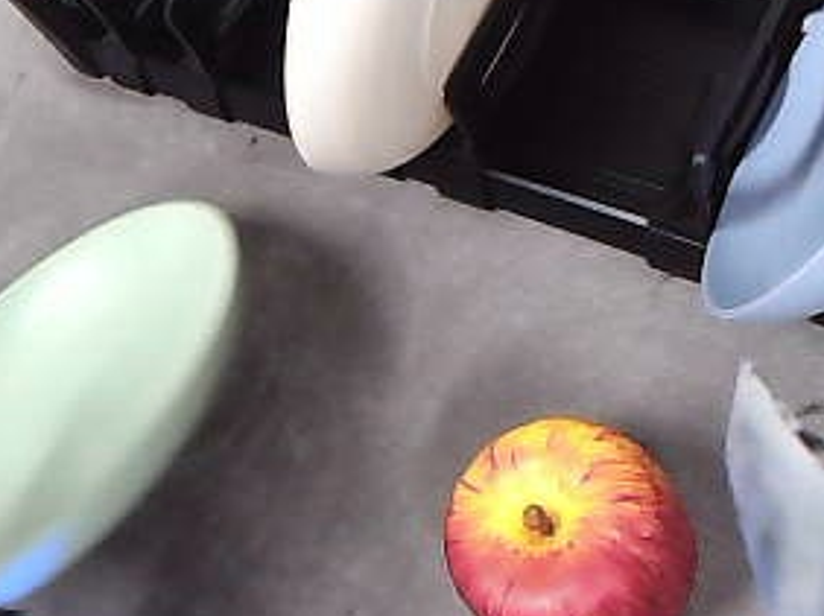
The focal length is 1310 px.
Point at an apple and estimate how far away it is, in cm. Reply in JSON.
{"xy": [568, 547], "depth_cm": 37.5}
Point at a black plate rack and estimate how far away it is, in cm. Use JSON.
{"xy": [612, 80], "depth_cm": 51.5}
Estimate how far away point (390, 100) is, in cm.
41.2
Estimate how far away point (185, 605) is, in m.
0.482
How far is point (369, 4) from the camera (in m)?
0.376
